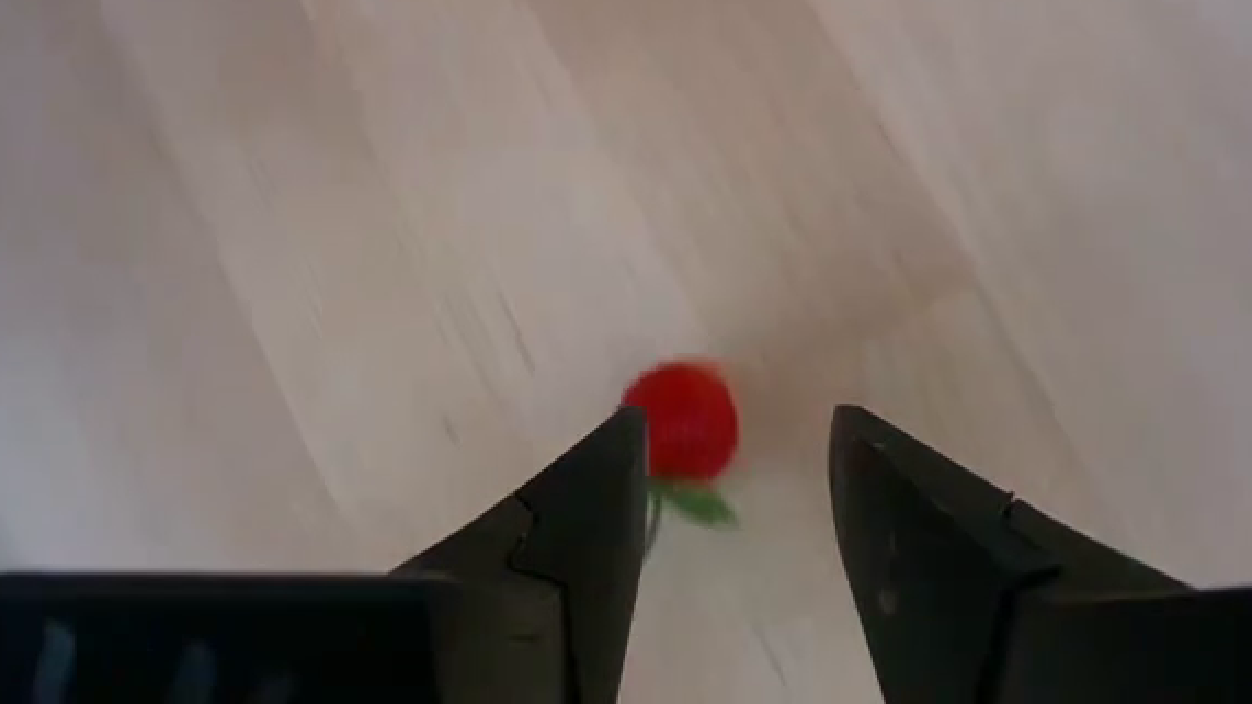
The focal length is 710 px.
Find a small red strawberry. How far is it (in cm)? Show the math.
Pixel: (685, 417)
Edges: (667, 361), (710, 525)
Span in the image = √((710 − 667)² + (525 − 361)²) = 170 px
Real span ≈ 3.2 cm
Depth = focal length × real span ÷ span in the image = 710 × 3.2 ÷ 170 = 13.4 cm
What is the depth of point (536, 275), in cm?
14.7
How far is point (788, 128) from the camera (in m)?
0.134
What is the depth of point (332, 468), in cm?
15.8
